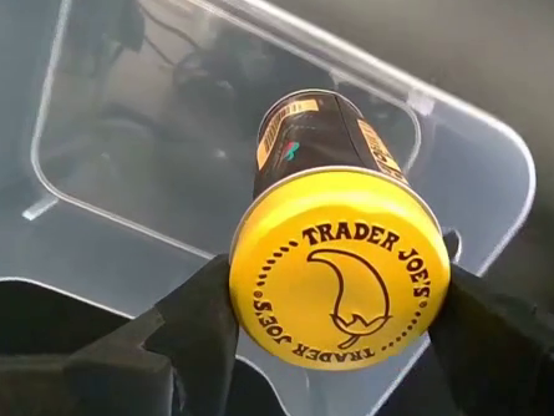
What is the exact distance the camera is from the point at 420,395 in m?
0.270

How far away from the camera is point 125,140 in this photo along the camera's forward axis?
0.205 m

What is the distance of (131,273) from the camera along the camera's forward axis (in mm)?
197

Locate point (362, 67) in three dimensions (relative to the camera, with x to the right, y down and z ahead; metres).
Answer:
(0.040, -0.065, 0.186)

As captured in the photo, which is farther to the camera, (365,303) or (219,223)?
(219,223)

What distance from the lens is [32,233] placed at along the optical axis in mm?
192

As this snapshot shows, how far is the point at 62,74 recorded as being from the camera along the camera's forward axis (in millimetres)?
192

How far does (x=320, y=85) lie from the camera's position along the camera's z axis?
18.9 cm

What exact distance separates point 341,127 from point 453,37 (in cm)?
10.0

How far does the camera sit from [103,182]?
0.215 m

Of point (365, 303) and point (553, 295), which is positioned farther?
point (553, 295)

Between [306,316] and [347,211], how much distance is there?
2.6 cm

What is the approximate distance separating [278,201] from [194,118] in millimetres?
129

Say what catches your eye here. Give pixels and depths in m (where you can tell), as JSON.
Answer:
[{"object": "yellow-lidded jar", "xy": [335, 277], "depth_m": 0.085}, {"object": "clear bin", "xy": [77, 165]}]

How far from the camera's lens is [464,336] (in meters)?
0.081

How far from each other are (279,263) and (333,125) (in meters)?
0.056

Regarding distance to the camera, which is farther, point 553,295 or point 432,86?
point 553,295

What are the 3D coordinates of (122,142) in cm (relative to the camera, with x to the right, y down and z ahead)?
(-7.7, -3.3, 20.6)
